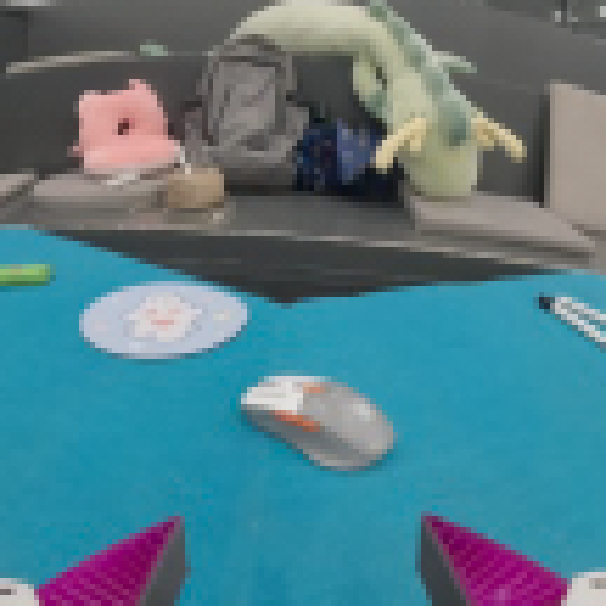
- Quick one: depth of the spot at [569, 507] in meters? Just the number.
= 0.31
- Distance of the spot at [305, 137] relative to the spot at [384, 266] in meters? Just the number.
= 0.53
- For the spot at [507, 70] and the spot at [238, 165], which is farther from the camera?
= spot at [507, 70]
